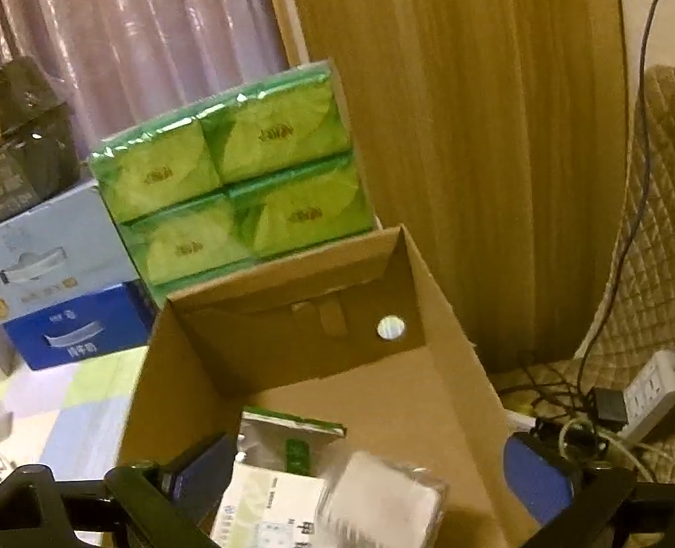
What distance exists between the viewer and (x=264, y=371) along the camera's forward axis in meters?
0.459

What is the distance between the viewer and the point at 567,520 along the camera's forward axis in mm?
66

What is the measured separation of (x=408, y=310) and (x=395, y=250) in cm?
6.6

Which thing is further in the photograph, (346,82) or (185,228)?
(346,82)

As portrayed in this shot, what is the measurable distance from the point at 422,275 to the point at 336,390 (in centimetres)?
15.2

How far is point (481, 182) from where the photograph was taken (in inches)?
29.94

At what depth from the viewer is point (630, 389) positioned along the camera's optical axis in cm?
63.0

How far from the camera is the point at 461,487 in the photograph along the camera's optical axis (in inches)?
13.04

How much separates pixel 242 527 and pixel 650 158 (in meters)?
0.696

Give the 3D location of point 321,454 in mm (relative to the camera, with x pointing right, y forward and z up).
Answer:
(-13, 365, -140)

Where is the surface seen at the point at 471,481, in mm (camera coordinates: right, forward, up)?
(99, 333, -152)

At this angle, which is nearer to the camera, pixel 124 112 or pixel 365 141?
pixel 365 141

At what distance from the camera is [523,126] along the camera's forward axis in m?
0.719

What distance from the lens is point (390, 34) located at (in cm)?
63.1

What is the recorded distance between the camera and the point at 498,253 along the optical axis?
32.72 inches

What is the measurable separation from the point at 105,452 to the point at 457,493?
0.358 metres

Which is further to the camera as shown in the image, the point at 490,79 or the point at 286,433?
the point at 490,79
